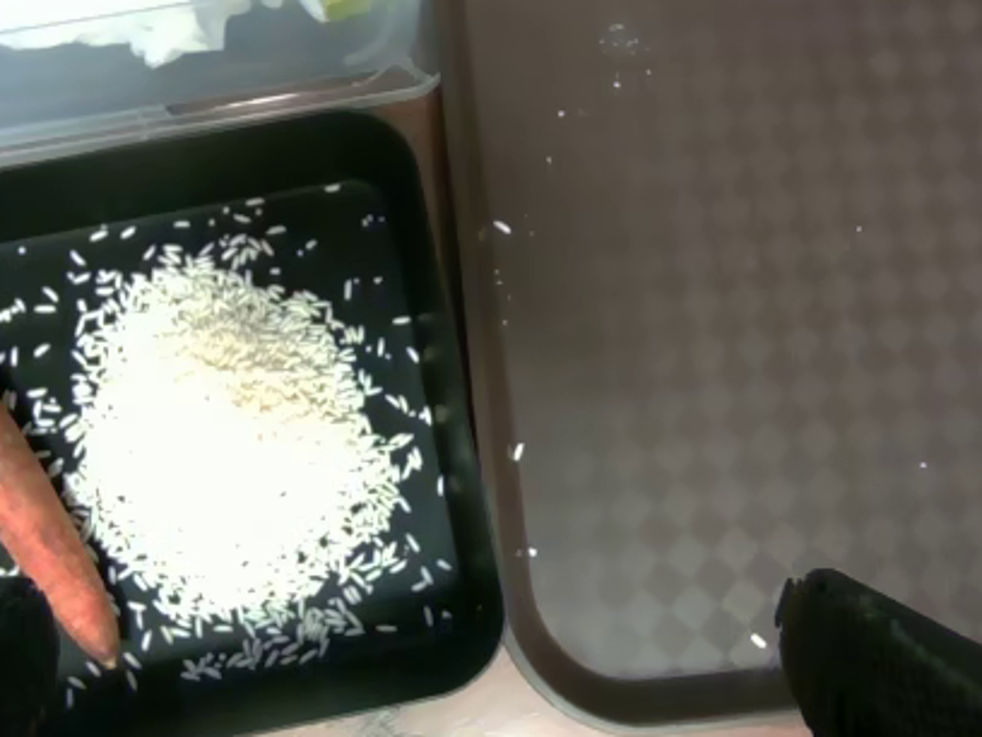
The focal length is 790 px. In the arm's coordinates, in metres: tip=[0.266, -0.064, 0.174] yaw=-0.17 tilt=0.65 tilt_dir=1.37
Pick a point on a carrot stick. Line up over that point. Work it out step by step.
Carrot stick: pixel (1, 494)
Where the gripper would land: (396, 537)
Gap right in the picture ≈ -0.128 m
Gap up in the picture ≈ 0.013 m
Picture right, in the arm's axes = (cos(yaw), sin(yaw)) = (cos(-0.17), sin(-0.17)) = (0.986, -0.169)
Picture up, in the arm's axes = (-sin(yaw), cos(yaw)) = (0.169, 0.986)
Move = gap right × picture right + gap up × picture up = -0.128 × (0.986, -0.169) + 0.013 × (0.169, 0.986) = (-0.124, 0.034) m
New position = tip + move = (0.266, -0.064) + (-0.124, 0.034) = (0.142, -0.030) m
Distance to move = √((-0.124)² + 0.034²) = 0.129 m
Lined up before moving (within 0.02 m)? 0.129 ≥ 0.02, so no
